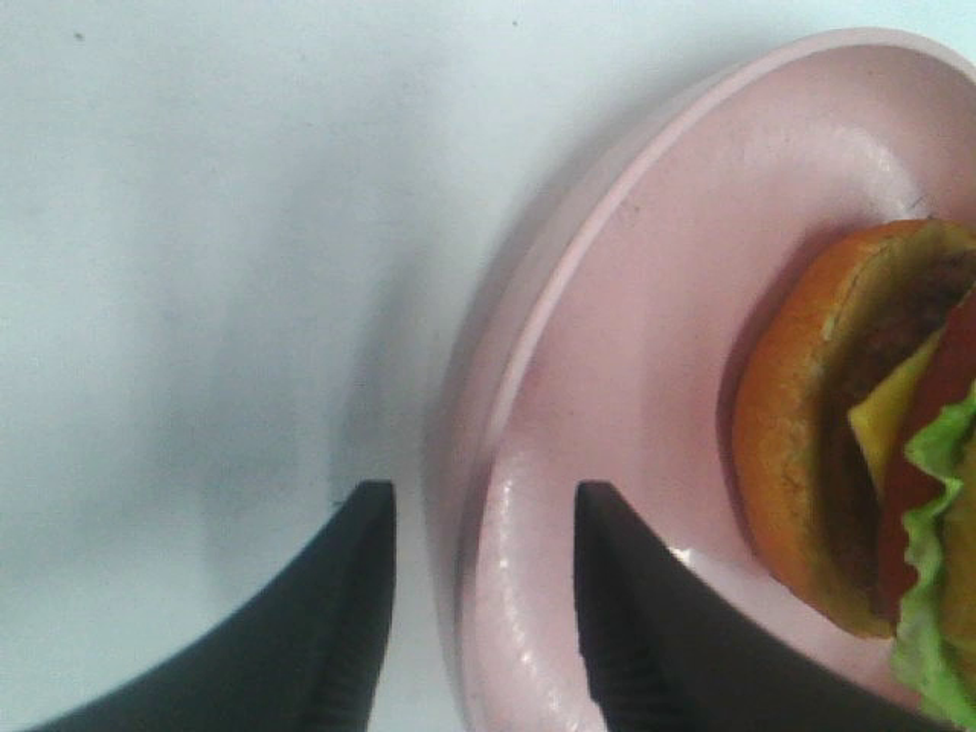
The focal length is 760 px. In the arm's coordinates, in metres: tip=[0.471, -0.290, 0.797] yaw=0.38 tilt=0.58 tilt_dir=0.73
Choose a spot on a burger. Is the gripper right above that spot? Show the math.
Burger: pixel (831, 443)
Spot straight below the gripper: (387, 465)
Gap right in the image ~ 0.087 m
Gap up in the image ~ 0.001 m
Image right, in the arm's axes = (cos(yaw), sin(yaw)) = (cos(0.38), sin(0.38)) = (0.929, 0.371)
Image up, in the arm's axes = (-sin(yaw), cos(yaw)) = (-0.371, 0.929)
Move = gap right * image right + gap up * image up = 0.087 * (0.929, 0.371) + 0.001 * (-0.371, 0.929) = (0.080, 0.033) m
New position = tip + move = (0.471, -0.290) + (0.080, 0.033) = (0.551, -0.257) m
Length of the move = sqrt(0.080**2 + 0.033**2) = 0.087 m
Lined up (within 0.02 m)? 0.087 >= 0.02, so no
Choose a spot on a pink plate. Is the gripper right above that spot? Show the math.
Pink plate: pixel (656, 292)
Spot straight below the gripper: (387, 465)
Gap right in the image ~ 0.066 m
Gap up in the image ~ 0.032 m
Image right, in the arm's axes = (cos(yaw), sin(yaw)) = (cos(0.38), sin(0.38)) = (0.929, 0.371)
Image up, in the arm's axes = (-sin(yaw), cos(yaw)) = (-0.371, 0.929)
Move = gap right * image right + gap up * image up = 0.066 * (0.929, 0.371) + 0.032 * (-0.371, 0.929) = (0.049, 0.054) m
New position = tip + move = (0.471, -0.290) + (0.049, 0.054) = (0.520, -0.236) m
Length of the move = sqrt(0.049**2 + 0.054**2) = 0.073 m
Lined up (within 0.02 m)? 0.073 >= 0.02, so no
